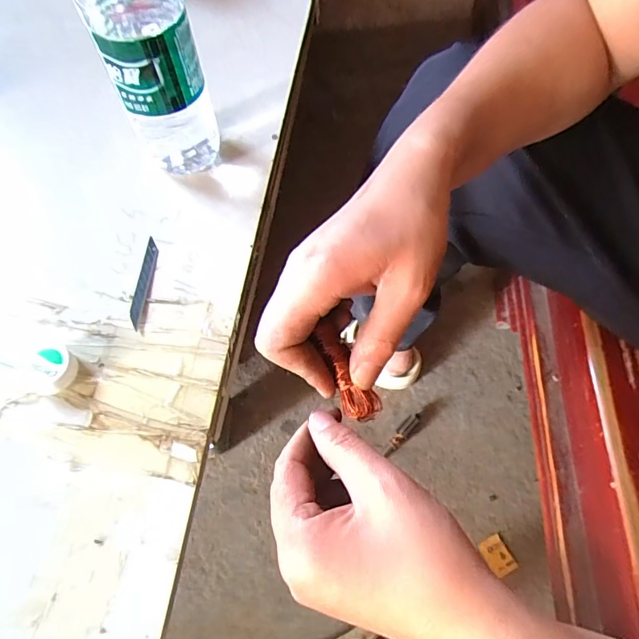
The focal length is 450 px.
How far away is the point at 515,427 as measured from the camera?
2.413ft

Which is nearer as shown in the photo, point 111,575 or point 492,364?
point 111,575

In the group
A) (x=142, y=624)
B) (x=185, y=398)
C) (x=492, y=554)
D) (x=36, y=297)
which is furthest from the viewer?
(x=492, y=554)

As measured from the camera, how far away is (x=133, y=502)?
10.56 inches

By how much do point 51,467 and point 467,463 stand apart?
0.607 m

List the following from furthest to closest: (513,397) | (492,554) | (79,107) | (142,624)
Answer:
(513,397) → (492,554) → (79,107) → (142,624)

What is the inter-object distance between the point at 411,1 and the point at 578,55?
123.1 cm

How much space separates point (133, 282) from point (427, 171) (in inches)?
8.80

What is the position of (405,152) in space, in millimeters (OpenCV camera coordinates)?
(46, -90, 243)

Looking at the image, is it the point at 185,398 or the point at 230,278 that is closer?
the point at 185,398

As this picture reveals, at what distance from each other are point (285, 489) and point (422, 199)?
0.512ft

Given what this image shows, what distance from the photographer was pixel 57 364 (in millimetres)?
289

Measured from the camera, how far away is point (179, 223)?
14.22 inches

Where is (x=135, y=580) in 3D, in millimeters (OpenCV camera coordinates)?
(-102, 145, 251)

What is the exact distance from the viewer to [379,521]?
0.623 ft

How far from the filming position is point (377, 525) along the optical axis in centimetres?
19.0

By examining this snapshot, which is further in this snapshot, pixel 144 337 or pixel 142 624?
pixel 144 337

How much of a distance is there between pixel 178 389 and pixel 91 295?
0.333 ft

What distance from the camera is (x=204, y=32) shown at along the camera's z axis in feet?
1.525

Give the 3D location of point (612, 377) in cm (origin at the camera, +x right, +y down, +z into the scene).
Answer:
(29.9, 5.9, 46.0)

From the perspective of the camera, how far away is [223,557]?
0.646m

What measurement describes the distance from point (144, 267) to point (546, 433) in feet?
1.680

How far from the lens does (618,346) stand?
47.6cm
